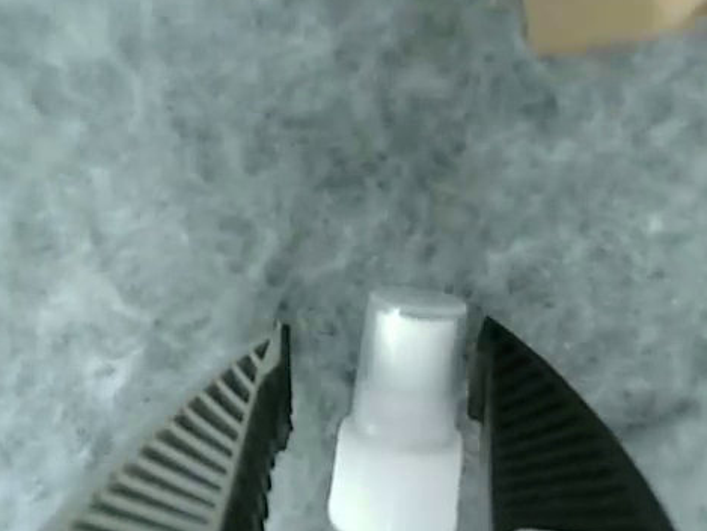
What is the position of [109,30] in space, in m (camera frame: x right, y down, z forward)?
(-0.042, -0.041, 0.120)

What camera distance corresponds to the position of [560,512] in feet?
0.276

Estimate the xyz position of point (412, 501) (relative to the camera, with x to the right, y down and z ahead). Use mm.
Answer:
(10, 40, 114)

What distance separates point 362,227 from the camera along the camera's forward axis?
0.400 feet

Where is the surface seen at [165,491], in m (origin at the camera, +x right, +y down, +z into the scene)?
(-0.025, 0.030, 0.091)

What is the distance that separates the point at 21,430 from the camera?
0.431ft

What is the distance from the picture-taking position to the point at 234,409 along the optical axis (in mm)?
107

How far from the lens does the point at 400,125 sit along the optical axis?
0.391ft

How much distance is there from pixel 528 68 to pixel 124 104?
7.1 centimetres

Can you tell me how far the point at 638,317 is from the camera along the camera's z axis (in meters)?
0.122

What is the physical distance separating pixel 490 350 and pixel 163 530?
2.38 inches

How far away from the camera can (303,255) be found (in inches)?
4.86

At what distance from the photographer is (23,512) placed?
0.441 ft

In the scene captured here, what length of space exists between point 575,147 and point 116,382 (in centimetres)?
9.4

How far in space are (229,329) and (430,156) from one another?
4.8 centimetres

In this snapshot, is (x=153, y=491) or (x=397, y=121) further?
(x=397, y=121)

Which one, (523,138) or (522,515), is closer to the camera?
(522,515)

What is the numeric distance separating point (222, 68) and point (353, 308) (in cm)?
4.8

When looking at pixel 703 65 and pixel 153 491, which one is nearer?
pixel 153 491

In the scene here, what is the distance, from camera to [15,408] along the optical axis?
131mm
